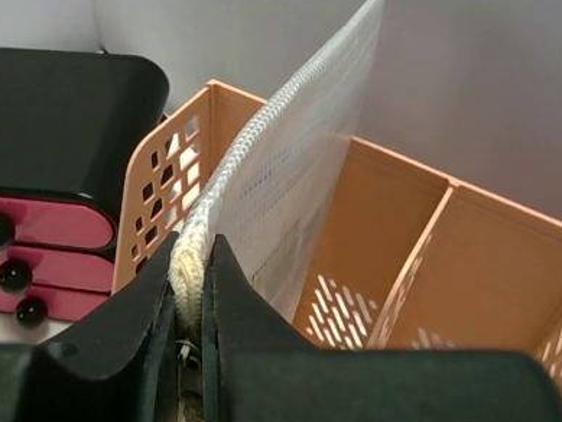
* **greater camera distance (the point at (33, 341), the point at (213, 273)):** The point at (33, 341).
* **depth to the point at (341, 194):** 14.4 in.
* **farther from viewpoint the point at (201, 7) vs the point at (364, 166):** The point at (201, 7).
